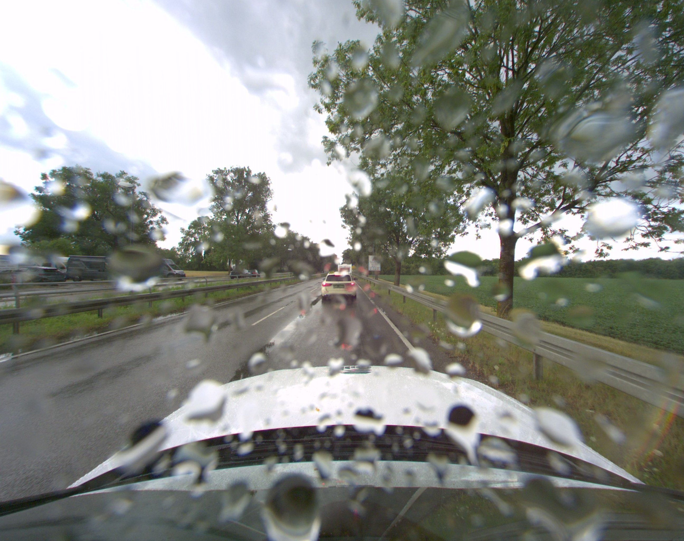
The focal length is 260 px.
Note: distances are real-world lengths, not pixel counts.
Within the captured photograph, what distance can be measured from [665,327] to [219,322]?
1847 cm

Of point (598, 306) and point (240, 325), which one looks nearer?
point (240, 325)

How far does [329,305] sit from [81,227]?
21521 mm

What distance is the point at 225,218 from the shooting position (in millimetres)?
51676

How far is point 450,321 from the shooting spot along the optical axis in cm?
746

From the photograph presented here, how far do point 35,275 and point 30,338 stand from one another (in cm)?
2195

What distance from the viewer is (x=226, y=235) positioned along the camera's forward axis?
50.1 m

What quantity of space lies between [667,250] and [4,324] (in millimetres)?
17579

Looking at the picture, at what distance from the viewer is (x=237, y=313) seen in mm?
9428

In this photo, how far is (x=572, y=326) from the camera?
42.0 ft

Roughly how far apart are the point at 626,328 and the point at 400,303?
33.6ft

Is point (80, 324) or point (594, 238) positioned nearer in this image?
point (80, 324)

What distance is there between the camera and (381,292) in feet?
53.0

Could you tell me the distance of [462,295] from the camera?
27147mm

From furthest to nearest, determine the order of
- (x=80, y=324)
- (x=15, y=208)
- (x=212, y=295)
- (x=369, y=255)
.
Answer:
(x=369, y=255) > (x=15, y=208) > (x=212, y=295) > (x=80, y=324)

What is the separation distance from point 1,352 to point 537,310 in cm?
2256

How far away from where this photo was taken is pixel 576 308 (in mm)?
16627

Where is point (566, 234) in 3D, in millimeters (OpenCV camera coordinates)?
(10025, -1550, 11652)

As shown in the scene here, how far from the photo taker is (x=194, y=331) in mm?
6653

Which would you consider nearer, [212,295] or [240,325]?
[240,325]

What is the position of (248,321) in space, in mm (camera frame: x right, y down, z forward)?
(-3104, 1615, 8046)

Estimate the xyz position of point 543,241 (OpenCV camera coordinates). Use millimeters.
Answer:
(9067, -1261, 11798)

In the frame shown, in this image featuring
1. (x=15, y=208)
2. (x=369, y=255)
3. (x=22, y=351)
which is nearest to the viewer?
(x=22, y=351)
